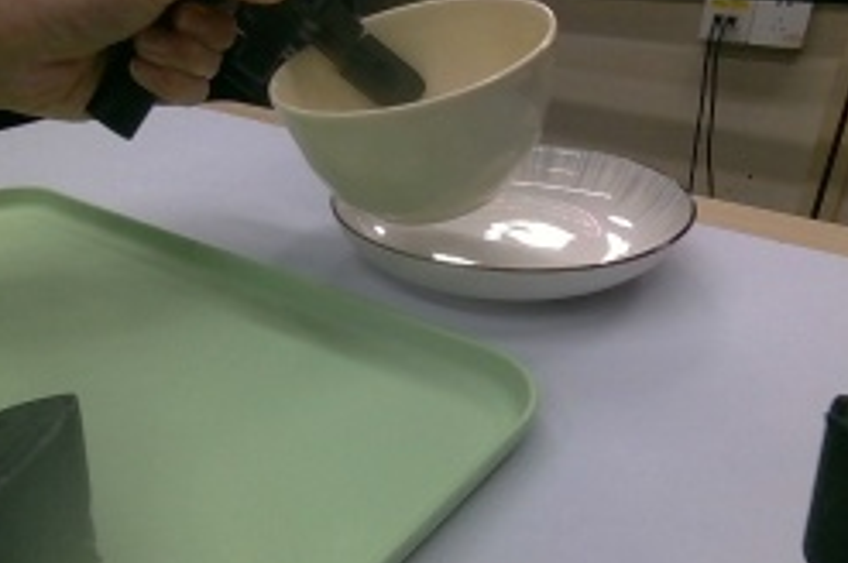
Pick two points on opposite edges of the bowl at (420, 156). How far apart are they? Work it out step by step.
Real size ≈ 10.4 cm
Opposite edges: (314, 169), (551, 44)
Size in the image = √((551 - 314)² + (169 - 44)²) = 268 px
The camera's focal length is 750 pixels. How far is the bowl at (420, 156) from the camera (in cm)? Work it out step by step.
Distance = focal length · real size / size in the image = 750 · 10.4 / 268 = 29.1 cm
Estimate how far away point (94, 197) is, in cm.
47.7
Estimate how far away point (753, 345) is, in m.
0.311
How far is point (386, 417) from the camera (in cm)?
27.0
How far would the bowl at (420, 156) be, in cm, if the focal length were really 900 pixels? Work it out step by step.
Distance = focal length · real size / size in the image = 900 · 10.4 / 268 = 34.9 cm
